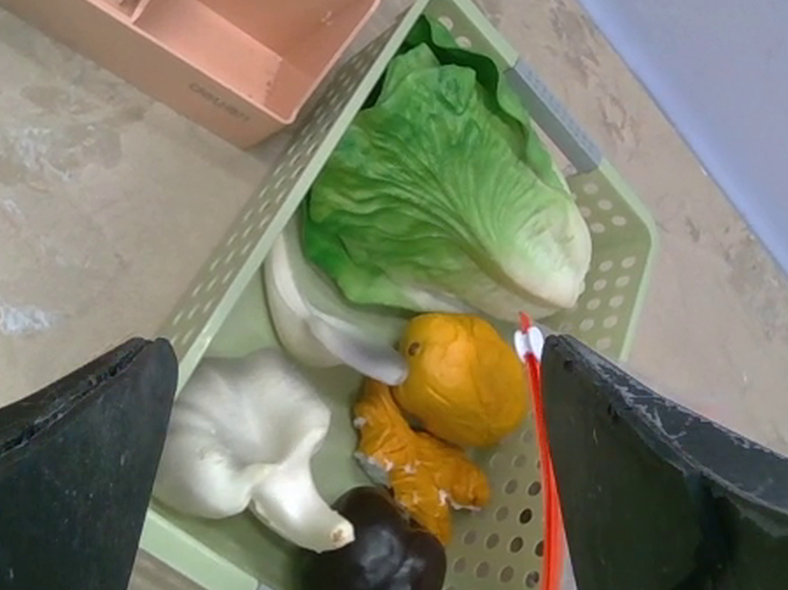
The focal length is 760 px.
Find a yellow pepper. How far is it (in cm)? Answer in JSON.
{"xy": [463, 377], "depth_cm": 37.0}
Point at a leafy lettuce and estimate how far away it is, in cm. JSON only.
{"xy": [447, 177], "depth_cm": 35.3}
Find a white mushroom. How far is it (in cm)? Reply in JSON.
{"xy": [242, 442], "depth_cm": 31.9}
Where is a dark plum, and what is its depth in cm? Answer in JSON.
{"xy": [382, 573], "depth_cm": 31.3}
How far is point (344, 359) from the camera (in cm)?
32.8
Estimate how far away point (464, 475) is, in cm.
39.3
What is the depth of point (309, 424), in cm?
32.3
